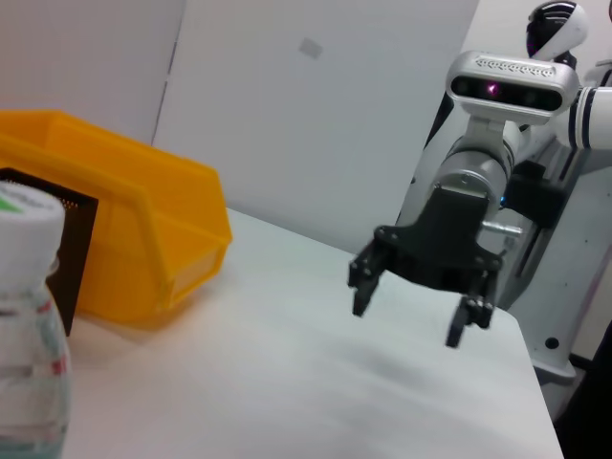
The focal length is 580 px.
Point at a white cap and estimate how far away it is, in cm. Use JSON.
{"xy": [31, 212], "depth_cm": 16.9}
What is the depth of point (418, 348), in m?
0.613
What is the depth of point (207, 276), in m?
0.539
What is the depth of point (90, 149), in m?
0.574
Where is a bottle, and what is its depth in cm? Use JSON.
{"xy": [34, 360], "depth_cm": 18.4}
